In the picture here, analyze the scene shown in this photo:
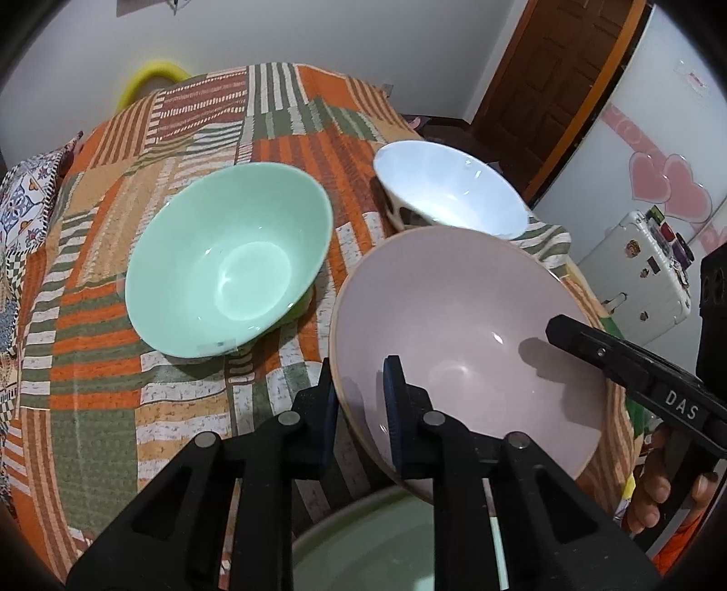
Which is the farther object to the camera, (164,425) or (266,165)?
(266,165)

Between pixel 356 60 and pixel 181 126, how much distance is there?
4.109 ft

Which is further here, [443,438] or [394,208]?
[394,208]

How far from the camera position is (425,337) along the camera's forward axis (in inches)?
6.39

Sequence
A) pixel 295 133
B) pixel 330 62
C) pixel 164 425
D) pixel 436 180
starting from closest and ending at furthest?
pixel 164 425 → pixel 436 180 → pixel 295 133 → pixel 330 62

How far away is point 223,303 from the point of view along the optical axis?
0.581 ft

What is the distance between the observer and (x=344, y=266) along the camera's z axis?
0.184 meters

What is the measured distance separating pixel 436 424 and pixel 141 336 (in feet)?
0.487

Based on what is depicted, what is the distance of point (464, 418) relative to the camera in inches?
5.59

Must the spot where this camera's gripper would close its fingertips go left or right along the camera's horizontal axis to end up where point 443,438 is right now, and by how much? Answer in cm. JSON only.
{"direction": "right", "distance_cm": 2.2}

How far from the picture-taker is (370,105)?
46.6 cm

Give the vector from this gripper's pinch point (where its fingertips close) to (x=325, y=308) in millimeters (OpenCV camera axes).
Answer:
(-23, -27, 33)

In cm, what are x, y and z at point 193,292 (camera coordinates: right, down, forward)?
(-12.1, -0.1, 17.1)

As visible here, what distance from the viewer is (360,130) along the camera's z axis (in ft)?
1.141

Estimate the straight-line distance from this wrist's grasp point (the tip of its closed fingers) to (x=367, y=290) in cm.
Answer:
3.7

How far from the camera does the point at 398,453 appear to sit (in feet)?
0.229

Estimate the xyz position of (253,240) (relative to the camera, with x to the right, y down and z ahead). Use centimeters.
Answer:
(-8.4, -4.0, 19.7)

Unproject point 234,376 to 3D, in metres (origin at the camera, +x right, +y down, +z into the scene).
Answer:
(-0.075, 0.047, 0.143)

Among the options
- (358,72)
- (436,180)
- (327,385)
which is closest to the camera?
(327,385)

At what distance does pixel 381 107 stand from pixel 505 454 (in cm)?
61.0

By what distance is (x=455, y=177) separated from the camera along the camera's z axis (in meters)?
0.260

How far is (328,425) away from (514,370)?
0.134 meters

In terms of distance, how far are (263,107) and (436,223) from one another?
15.20 inches

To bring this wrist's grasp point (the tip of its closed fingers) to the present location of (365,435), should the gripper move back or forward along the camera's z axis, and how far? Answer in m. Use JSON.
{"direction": "back", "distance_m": 0.042}

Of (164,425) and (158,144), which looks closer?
(164,425)

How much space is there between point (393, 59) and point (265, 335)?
1722mm

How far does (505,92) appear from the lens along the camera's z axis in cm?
141.8
